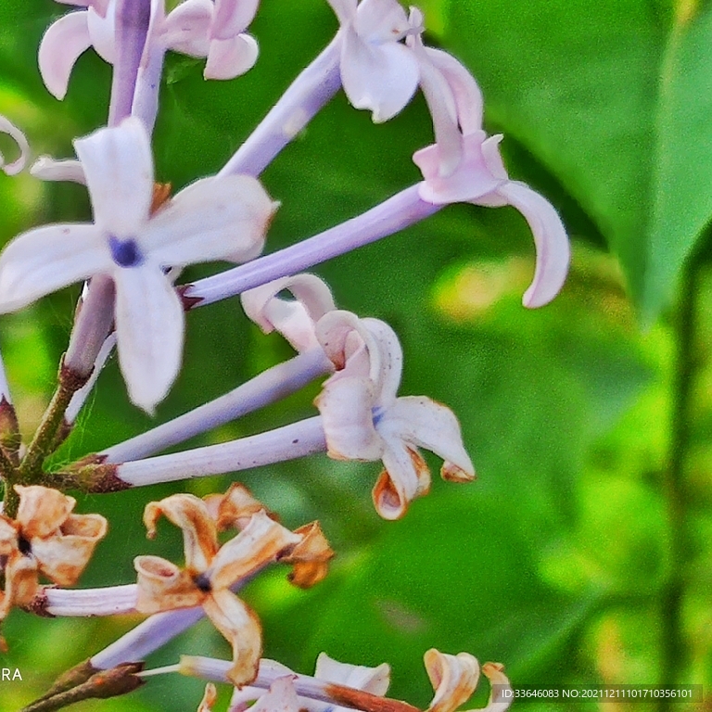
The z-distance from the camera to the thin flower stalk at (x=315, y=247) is 6 cm.
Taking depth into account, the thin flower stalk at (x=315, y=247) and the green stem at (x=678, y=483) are 4 cm apart.
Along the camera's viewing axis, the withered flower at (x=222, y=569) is 6 cm out.
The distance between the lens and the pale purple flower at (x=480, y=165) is 6 cm.
